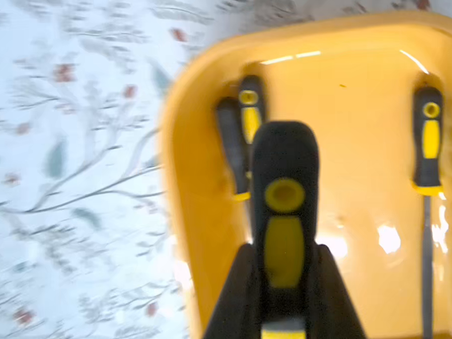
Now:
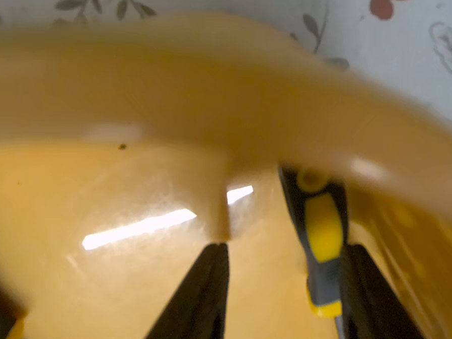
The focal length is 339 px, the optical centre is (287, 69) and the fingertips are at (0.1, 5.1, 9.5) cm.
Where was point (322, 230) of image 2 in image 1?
[431, 139]
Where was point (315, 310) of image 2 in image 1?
[417, 189]
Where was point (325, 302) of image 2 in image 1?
[425, 185]
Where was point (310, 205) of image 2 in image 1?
[427, 124]
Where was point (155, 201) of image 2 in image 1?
[349, 117]
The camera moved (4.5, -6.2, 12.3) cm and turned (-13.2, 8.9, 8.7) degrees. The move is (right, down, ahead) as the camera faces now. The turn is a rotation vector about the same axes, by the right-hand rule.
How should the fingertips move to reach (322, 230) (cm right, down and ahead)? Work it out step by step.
In image 1: (431, 139)
Lens distortion: small
Without the rotation = (431, 139) rotated by (13.2, -8.9, -8.7) degrees = (373, 41)
Parallax in y = 41 - 230 = -189 px
Pixels from centre = 41 - 69 = -28 px
Depth = (focal length · move down - pixels from centre · move ahead) / parallax = (339 · (-6.2) - (-28) · 12.3) / (-189) = (-2101.8 - (-344.4)) / (-189) = -1757.4 / (-189) = 9.3 cm
Right of the camera ≈ 1.0 cm
Down from the camera ≈ 4.2 cm
Offset = (right, down, depth) - fingertips = (1.0, 4.2, 9.3) - (0.1, 5.1, 9.5) = (0.9, -0.9, -0.2) cm
Between the fingers? yes
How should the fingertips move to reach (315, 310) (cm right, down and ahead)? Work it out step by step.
In image 1: (417, 189)
Lens distortion: small
Without the rotation = (417, 189) rotated by (13.2, -8.9, -8.7) degrees = (364, 88)
Parallax in y = 88 - 310 = -222 px
Pixels from centre = 88 - 69 = 19 px
Depth = (focal length · move down - pixels from centre · move ahead) / parallax = (339 · (-6.2) - 19 · 12.3) / (-222) = (-2101.8 - 233.7) / (-222) = -2335.5 / (-222) = 10.5 cm
Right of the camera ≈ 0.9 cm
Down from the camera ≈ 7.0 cm
Offset = (right, down, depth) - fingertips = (0.9, 7.0, 10.5) - (0.1, 5.1, 9.5) = (0.8, 1.9, 1.0) cm
Between the fingers? no
